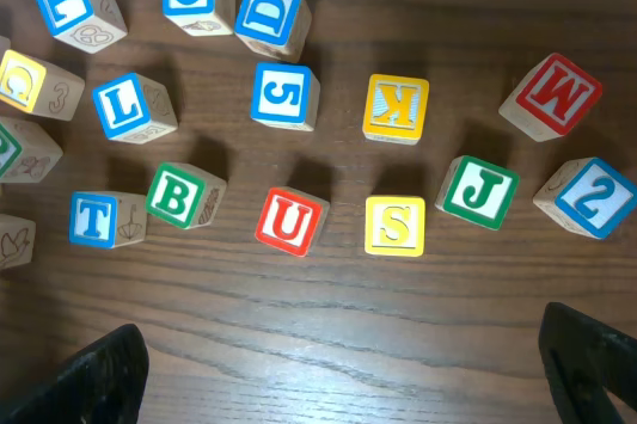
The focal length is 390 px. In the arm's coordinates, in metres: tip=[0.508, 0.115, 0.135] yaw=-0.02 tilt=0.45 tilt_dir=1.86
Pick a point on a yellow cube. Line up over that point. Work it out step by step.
Yellow cube: pixel (394, 233)
Going straight down, the gripper lands at: (365, 265)
Offset right in the image ≈ 0.018 m
Offset up in the image ≈ 0.021 m
Image right, in the arm's axes = (cos(yaw), sin(yaw)) = (cos(-0.02), sin(-0.02)) = (1.000, -0.020)
Image up, in the arm's axes = (-sin(yaw), cos(yaw)) = (0.020, 1.000)
Move = offset right · image right + offset up · image up = 0.018 · (1.000, -0.020) + 0.021 · (0.020, 1.000) = (0.018, 0.021) m
Goal = tip + move = (0.508, 0.115) + (0.018, 0.021) = (0.526, 0.136) m
Length of the move = √(0.018² + 0.021²) = 0.028 m
Lined up before moving (within 0.02 m)? 0.028 ≥ 0.02, so no
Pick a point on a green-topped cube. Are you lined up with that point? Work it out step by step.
Green-topped cube: pixel (479, 185)
Going straight down, the gripper lands at: (365, 265)
Offset right in the image ≈ 0.058 m
Offset up in the image ≈ 0.045 m
Image right, in the arm's axes = (cos(yaw), sin(yaw)) = (cos(-0.02), sin(-0.02)) = (1.000, -0.020)
Image up, in the arm's axes = (-sin(yaw), cos(yaw)) = (0.020, 1.000)
Move = offset right · image right + offset up · image up = 0.058 · (1.000, -0.020) + 0.045 · (0.020, 1.000) = (0.059, 0.044) m
Goal = tip + move = (0.508, 0.115) + (0.059, 0.044) = (0.567, 0.159) m
Length of the move = √(0.059² + 0.044²) = 0.074 m
Lined up (within 0.02 m)? 0.074 ≥ 0.02, so no
